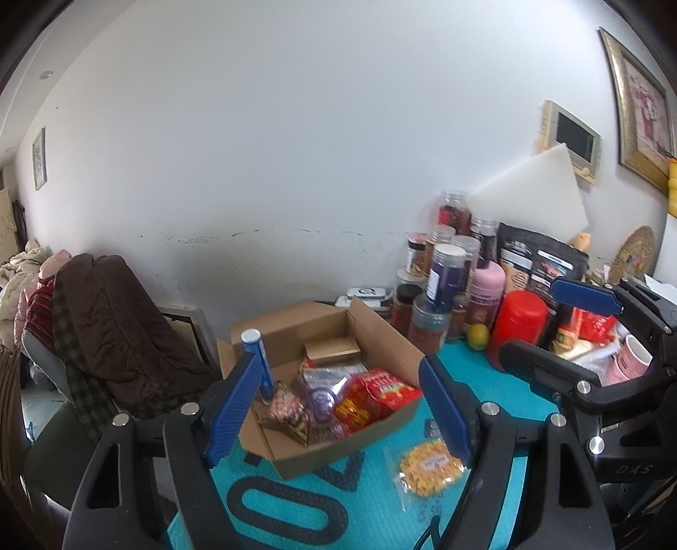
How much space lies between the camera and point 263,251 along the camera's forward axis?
0.692 m

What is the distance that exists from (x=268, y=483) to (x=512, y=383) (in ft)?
1.561

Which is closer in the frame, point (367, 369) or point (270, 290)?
point (367, 369)

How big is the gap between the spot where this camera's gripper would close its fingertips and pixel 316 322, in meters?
0.367

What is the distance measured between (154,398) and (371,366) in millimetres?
655

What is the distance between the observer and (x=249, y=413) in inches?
11.69

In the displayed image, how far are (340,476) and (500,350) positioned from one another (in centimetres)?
31.6

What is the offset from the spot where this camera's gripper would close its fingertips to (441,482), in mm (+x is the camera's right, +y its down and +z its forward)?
(139, 227, 122)

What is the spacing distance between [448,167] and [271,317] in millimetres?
531

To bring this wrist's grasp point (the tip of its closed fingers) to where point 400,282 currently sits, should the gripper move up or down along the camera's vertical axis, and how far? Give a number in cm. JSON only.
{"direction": "up", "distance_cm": 4.4}

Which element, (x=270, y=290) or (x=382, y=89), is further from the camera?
(x=270, y=290)

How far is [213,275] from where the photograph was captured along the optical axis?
0.760 m

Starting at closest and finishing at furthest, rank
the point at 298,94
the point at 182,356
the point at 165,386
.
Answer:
the point at 298,94 → the point at 165,386 → the point at 182,356

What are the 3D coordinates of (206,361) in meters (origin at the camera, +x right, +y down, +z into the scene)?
(-0.541, 0.310, 0.949)

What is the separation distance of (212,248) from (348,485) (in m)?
0.702

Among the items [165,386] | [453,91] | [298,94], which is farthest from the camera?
[165,386]

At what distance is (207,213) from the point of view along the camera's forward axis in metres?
0.660

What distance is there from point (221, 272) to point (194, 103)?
52.5 cm

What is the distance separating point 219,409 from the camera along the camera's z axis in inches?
2.84

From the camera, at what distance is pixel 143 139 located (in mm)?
559

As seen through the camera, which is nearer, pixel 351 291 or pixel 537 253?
pixel 537 253

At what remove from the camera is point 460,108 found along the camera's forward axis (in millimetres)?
434

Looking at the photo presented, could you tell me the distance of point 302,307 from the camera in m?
0.629

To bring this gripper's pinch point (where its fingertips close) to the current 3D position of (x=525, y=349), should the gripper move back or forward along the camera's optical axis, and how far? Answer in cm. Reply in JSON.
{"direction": "back", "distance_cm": 4.0}

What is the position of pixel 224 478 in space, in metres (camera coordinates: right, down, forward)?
(-0.166, 0.282, 0.276)

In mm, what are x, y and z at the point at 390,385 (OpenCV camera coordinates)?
(80, 148, 364)

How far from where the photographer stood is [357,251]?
2.132 ft
